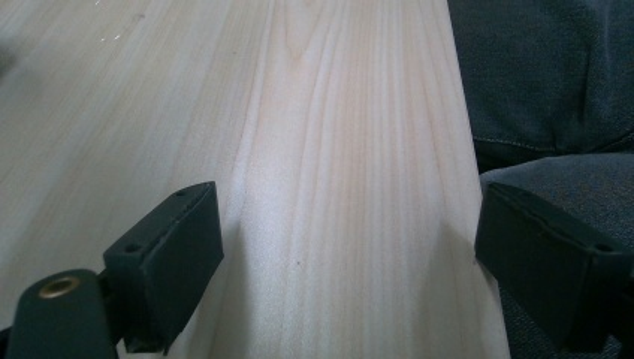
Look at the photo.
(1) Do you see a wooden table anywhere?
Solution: Yes
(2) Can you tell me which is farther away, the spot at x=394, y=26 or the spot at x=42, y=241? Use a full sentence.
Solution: Of the pair the spot at x=394, y=26 and the spot at x=42, y=241, the one farther out is the spot at x=394, y=26.
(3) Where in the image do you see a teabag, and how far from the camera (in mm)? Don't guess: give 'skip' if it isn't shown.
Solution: skip
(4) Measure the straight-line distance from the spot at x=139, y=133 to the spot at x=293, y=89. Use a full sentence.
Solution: distance from the spot at x=139, y=133 to the spot at x=293, y=89 is roughly 62 mm
